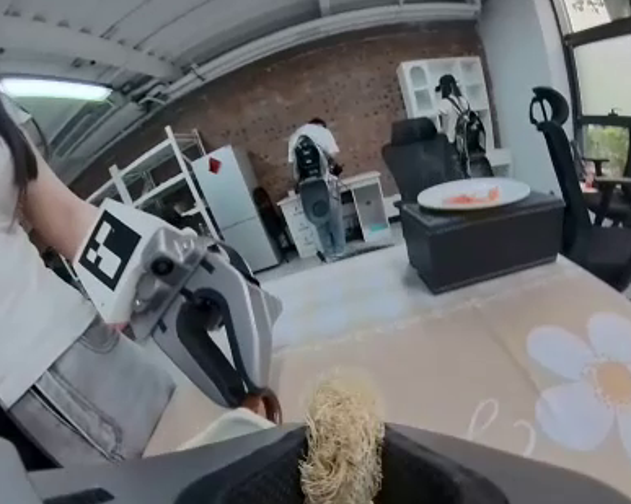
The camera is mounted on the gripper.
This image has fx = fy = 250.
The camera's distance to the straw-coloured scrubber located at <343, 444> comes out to 0.07 metres.
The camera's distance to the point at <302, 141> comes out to 2.59 metres.
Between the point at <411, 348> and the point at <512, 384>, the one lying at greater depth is the point at <411, 348>.
